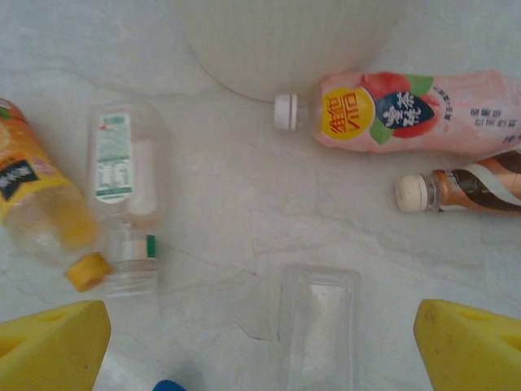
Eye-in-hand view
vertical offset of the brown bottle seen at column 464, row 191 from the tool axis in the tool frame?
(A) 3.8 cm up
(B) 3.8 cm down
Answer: (B)
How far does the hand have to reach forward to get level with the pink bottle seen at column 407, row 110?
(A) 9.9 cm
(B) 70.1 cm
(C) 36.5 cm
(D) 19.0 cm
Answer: (D)
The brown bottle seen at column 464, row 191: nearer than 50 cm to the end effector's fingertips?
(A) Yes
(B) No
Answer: (A)
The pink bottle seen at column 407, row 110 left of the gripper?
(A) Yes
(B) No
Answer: (B)
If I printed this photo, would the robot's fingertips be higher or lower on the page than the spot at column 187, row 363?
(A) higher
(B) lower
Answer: (A)
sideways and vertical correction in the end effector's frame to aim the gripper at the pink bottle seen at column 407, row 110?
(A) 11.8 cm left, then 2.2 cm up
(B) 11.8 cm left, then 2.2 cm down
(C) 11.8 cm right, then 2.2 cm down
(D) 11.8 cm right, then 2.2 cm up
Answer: (D)
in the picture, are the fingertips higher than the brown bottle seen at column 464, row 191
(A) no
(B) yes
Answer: (A)
